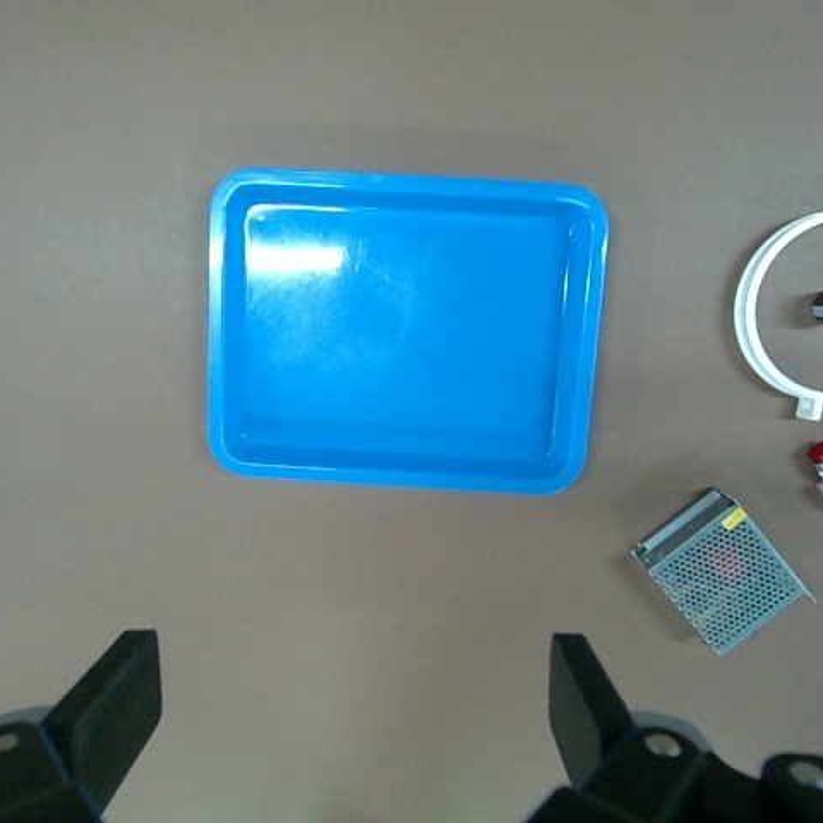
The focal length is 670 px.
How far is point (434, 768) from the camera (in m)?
0.673
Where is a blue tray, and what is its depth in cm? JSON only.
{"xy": [403, 324], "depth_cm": 59.5}
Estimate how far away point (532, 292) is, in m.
0.588
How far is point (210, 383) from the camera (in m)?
0.584
